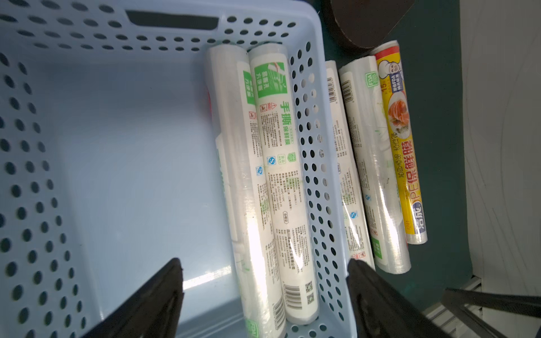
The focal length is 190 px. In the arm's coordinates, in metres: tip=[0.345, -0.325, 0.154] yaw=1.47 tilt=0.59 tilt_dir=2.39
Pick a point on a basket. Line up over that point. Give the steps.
Basket: at (117, 151)
Where the gripper would land: (230, 217)
Gap right in the image ≈ -0.102 m
Gap up in the image ≈ 0.061 m
Image right, in the arm's axes = (cos(yaw), sin(yaw)) = (cos(1.47), sin(1.47)) = (0.101, 0.995)
Image up, in the arm's axes = (-sin(yaw), cos(yaw)) = (-0.995, 0.101)
Move = gap right · image right + gap up · image up = -0.102 · (0.101, 0.995) + 0.061 · (-0.995, 0.101) = (-0.071, -0.095) m
New position = tip + move = (0.345, -0.325) + (-0.071, -0.095) = (0.274, -0.420) m
Distance to move = √((-0.071)² + (-0.095)²) = 0.119 m
Lined up before moving (within 0.02 m)? 0.119 ≥ 0.02, so no
